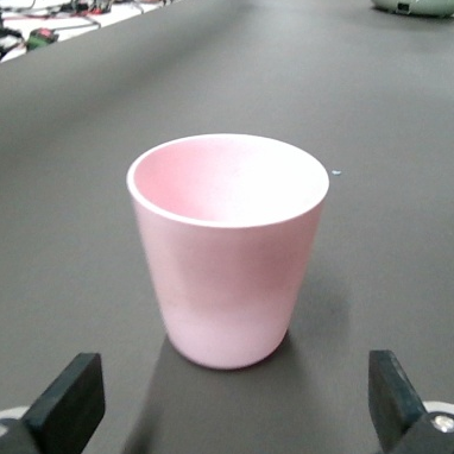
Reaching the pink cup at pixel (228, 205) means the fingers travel 0.3 in left, 2.3 in up and 2.3 in forward.
